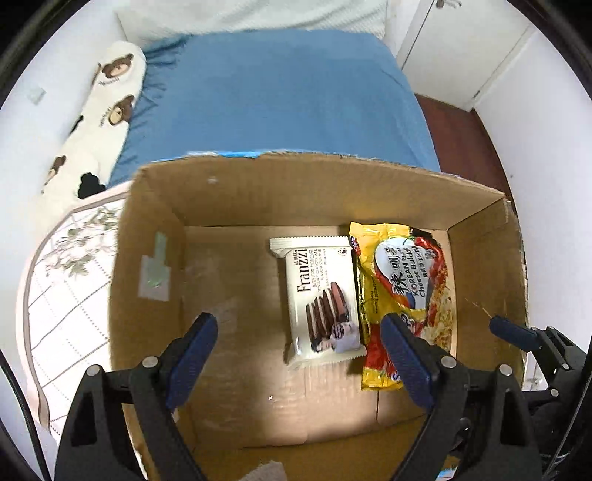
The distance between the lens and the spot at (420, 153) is 0.615 meters.
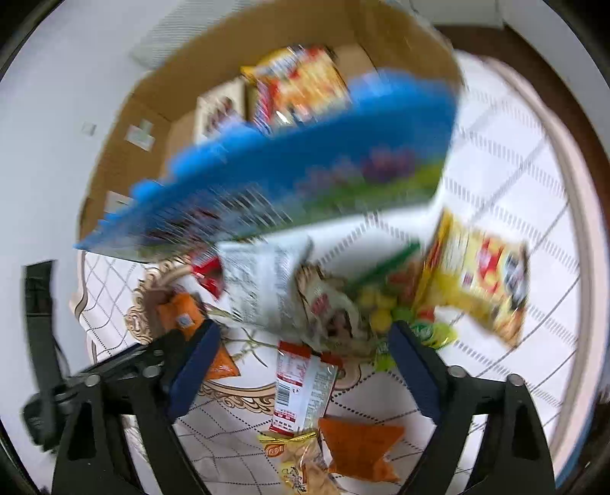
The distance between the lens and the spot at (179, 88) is 0.246 meters.
